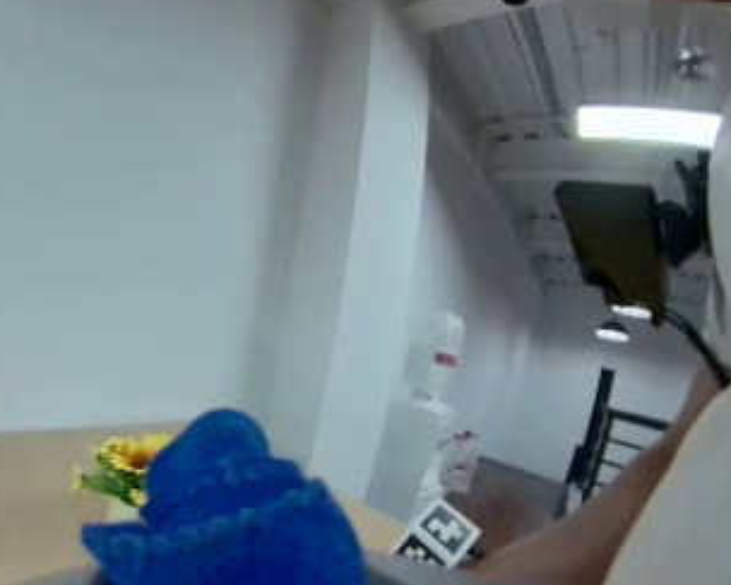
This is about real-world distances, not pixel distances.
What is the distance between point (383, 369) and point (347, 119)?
99.0 centimetres

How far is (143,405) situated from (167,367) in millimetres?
141

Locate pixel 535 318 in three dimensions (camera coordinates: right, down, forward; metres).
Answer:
(2.109, 0.273, 4.698)

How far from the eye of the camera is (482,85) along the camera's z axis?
2.51 metres

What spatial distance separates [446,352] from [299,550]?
6.373ft

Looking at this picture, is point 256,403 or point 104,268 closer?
point 104,268

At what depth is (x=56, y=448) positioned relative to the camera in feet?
1.87

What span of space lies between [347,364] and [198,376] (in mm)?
532

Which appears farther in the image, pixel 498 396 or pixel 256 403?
pixel 498 396

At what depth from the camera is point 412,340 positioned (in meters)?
2.16

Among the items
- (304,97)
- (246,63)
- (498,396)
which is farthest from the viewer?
(498,396)

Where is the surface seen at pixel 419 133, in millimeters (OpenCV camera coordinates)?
(269, -716, 1719)

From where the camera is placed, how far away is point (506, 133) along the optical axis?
2.95m

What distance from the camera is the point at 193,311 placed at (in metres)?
1.03

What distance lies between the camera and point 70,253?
2.315 ft

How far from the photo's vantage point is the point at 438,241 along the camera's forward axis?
2427 mm

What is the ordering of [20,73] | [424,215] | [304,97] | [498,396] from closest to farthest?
[20,73] → [304,97] → [424,215] → [498,396]

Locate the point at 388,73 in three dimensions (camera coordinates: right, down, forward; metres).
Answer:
(0.142, -0.908, 1.517)

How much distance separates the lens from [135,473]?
391mm

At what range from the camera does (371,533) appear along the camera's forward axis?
0.68m

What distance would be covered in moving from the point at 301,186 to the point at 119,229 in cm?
76.8

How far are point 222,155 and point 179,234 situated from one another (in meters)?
0.32

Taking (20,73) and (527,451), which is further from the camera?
(527,451)
